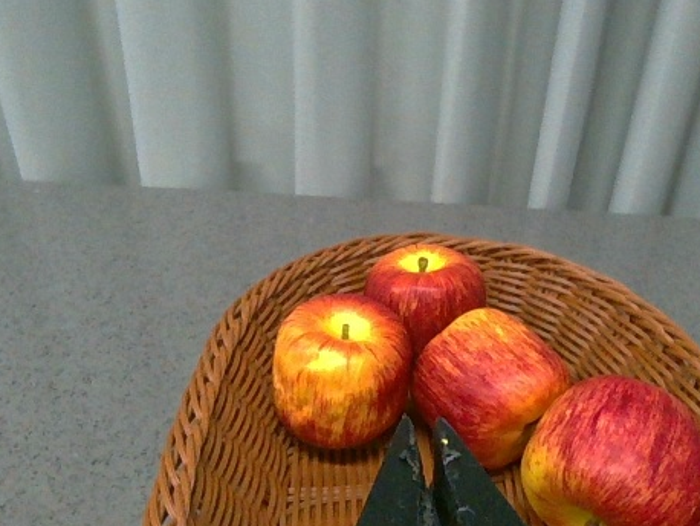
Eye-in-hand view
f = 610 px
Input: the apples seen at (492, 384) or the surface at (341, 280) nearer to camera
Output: The apples seen at (492, 384) is in front.
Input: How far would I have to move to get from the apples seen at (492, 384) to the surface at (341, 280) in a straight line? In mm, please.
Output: My estimate is 146mm.
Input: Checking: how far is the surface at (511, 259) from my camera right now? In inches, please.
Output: 15.2in from the camera.
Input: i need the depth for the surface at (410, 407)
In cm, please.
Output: About 32.5cm from the camera.
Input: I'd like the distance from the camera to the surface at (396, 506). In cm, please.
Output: It's roughly 7.3cm from the lens.
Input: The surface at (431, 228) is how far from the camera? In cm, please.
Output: It's about 58.5cm away.
